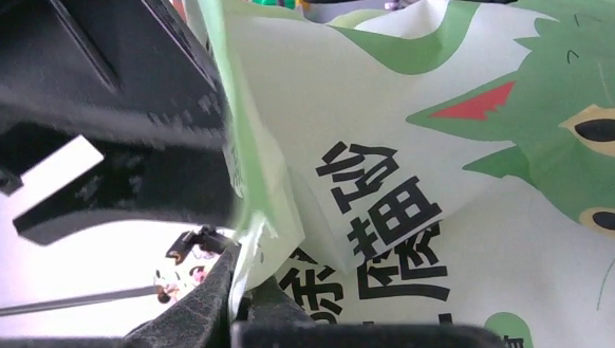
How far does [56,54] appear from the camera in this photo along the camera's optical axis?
0.118m

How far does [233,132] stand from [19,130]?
0.132 meters

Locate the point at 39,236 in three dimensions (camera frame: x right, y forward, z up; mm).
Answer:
(-123, 197, -28)

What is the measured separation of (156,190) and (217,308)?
11.7 centimetres

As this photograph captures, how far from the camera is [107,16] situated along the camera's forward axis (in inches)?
4.80

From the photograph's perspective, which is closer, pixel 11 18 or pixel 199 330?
pixel 199 330

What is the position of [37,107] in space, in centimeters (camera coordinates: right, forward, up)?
(-6.9, 11.2, 1.7)

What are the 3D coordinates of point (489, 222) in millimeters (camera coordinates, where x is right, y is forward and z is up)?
(60, 157, -16)

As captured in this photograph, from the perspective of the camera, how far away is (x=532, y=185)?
16.0cm

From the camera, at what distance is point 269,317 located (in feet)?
0.278

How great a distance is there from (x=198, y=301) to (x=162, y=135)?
43mm

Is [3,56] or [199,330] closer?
[199,330]

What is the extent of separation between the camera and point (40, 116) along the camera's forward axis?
0.377 feet

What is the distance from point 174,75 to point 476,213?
10.6 centimetres

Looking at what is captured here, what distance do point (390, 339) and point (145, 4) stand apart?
117 mm

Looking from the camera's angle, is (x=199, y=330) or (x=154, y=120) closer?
(x=199, y=330)

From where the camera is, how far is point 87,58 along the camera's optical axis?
117 mm

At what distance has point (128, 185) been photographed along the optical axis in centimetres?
19.6

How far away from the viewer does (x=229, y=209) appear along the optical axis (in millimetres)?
190

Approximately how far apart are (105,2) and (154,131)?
4.2 cm

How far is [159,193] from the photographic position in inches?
7.65
